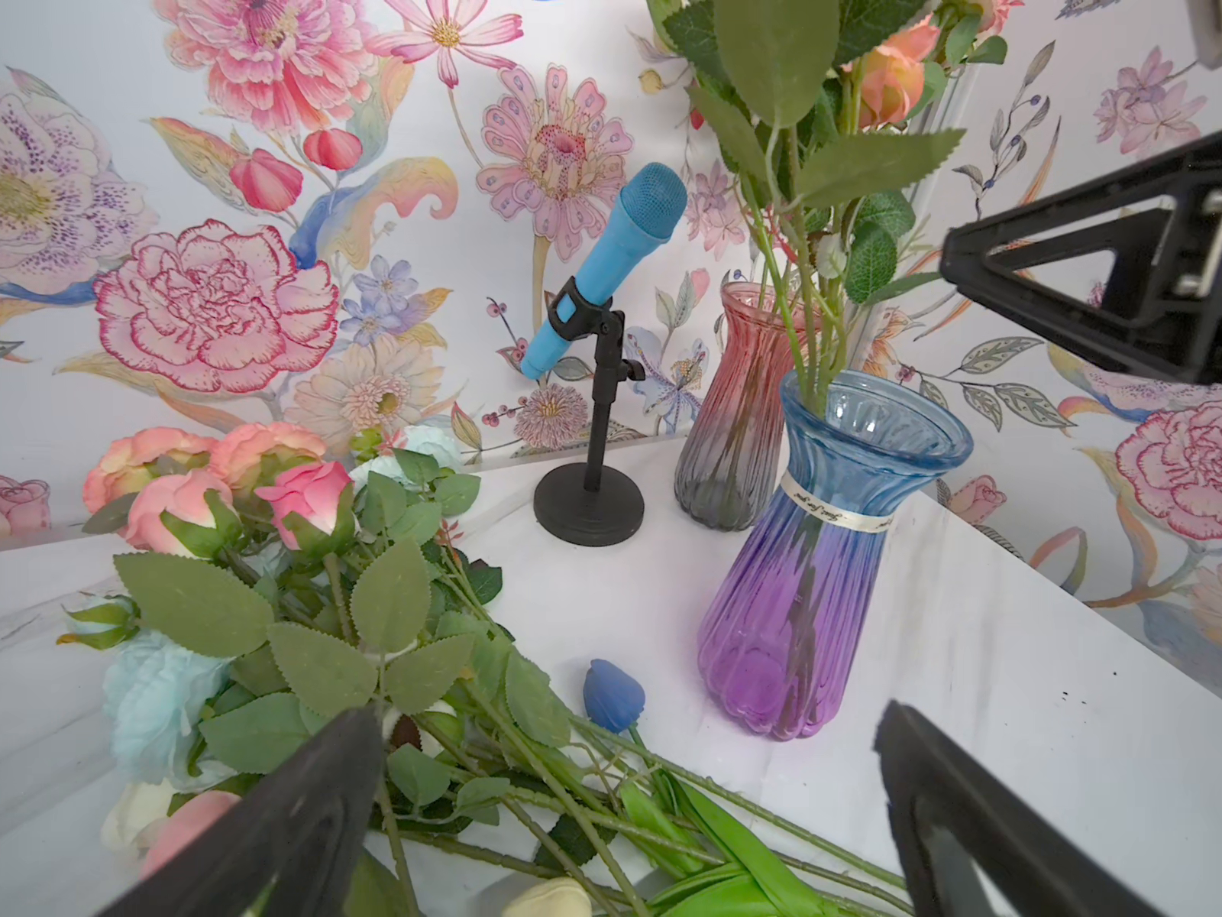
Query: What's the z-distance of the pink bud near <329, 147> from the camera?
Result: 39.0cm.
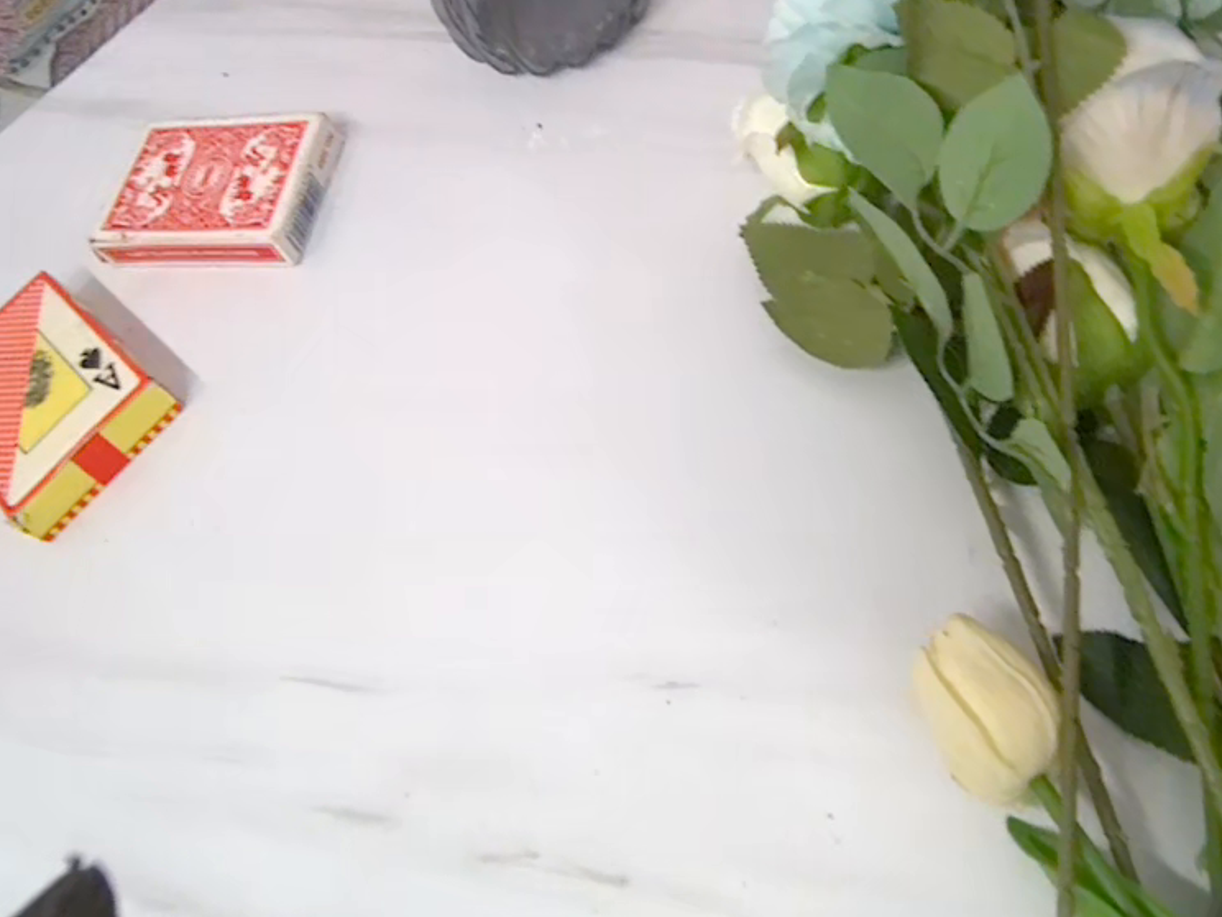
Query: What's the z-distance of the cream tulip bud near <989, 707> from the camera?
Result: 28.2cm.
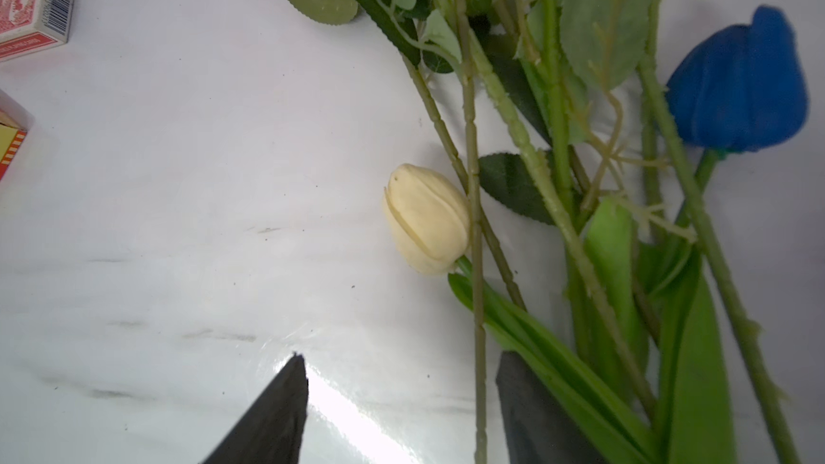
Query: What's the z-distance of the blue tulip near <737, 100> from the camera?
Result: 10.1cm.
